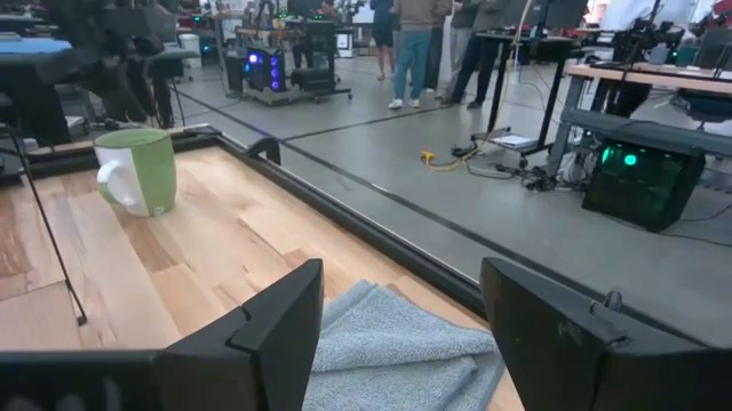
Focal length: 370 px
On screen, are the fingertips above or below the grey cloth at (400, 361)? Above.
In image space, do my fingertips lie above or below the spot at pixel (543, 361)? Above.
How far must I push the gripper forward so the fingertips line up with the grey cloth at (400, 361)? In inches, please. 5.1 inches.
